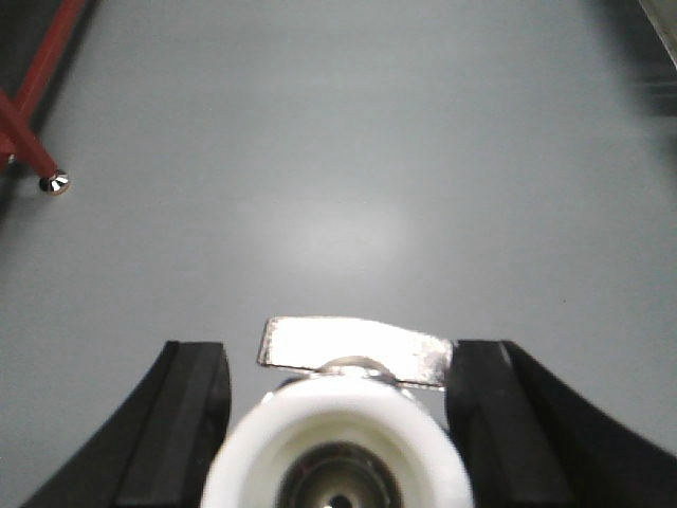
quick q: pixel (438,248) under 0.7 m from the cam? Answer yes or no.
No.

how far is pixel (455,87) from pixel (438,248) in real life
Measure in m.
0.62

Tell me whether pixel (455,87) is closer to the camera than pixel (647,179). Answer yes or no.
No.

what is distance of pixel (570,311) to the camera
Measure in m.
1.20

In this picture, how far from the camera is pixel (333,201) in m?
1.42

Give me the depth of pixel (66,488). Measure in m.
0.10

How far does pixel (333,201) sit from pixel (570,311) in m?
0.64

